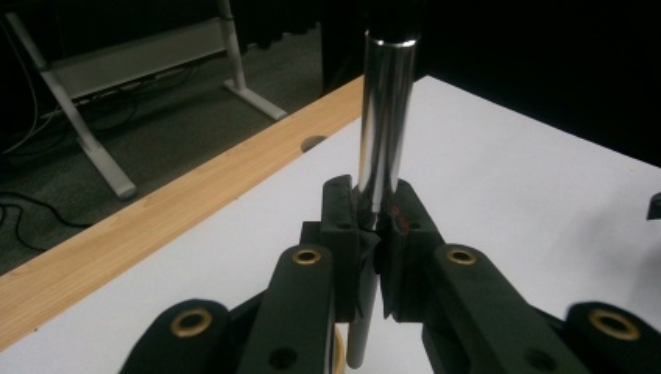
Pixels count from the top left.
what is distance between the spot at column 164, row 74 and the spot at column 307, row 80
Use cm. Digits only.
80

What's the camera depth reading for the spot at column 63, row 88 (cm)? Digits only.
125

Please tell me the depth of the spot at column 265, row 50 as seen from the camera. Use cm. Digits only.
220

closest to cam between the spot at column 479, row 122 and the spot at column 384, row 165?
spot at column 384, row 165

Tell me how much more distant the spot at column 164, row 74 is than the spot at column 58, row 236. Use cm. Digits only.
69

What depth does the camera see the spot at column 307, row 80 at (cm)? Digits only.
195

